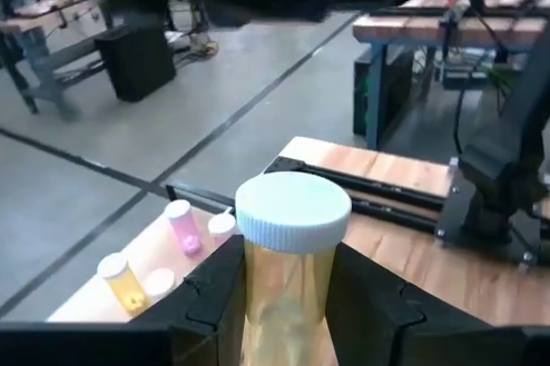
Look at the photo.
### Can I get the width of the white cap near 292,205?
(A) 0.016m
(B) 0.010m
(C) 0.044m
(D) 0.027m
(D) 0.027m

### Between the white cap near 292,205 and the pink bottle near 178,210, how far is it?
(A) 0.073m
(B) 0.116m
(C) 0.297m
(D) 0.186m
(C) 0.297m

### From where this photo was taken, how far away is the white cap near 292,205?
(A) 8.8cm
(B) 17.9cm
(A) 8.8cm

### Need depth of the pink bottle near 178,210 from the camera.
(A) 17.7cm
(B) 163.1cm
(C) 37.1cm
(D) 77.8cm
(C) 37.1cm

